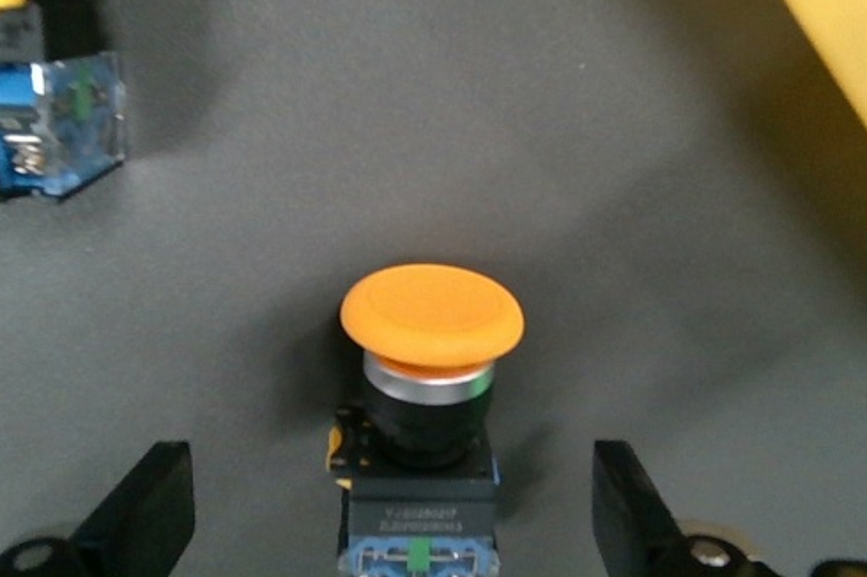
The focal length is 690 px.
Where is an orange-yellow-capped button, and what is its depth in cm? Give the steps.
Pixel: (421, 317)
Opposite edges: (342, 317), (522, 317)
Apparent size = 522 - 342 = 180 px
True size ~ 3.9 cm
Depth = focal length * true size / apparent size = 690 * 3.9 / 180 = 14.9 cm
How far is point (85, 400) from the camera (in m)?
0.168
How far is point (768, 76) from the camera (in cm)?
15.7
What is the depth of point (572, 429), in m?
0.182
